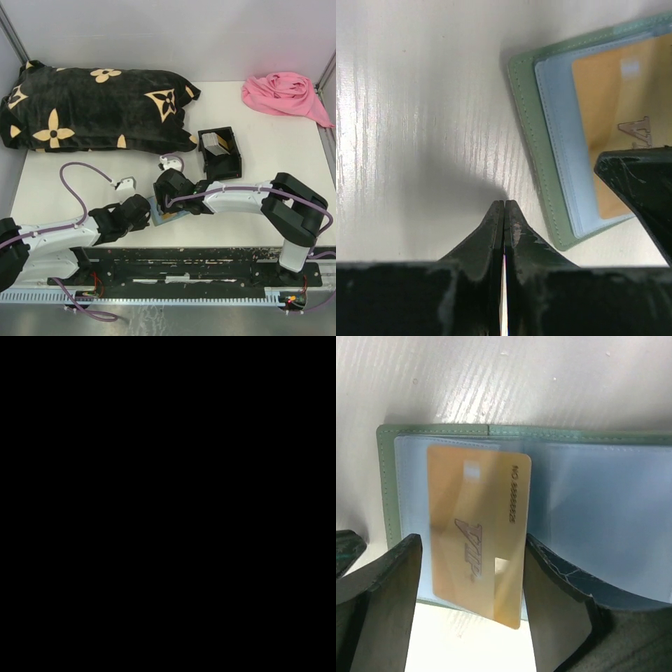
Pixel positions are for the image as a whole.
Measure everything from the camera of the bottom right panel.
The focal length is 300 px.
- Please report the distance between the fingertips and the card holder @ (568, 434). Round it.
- approx. 7 cm
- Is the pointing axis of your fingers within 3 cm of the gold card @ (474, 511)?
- yes
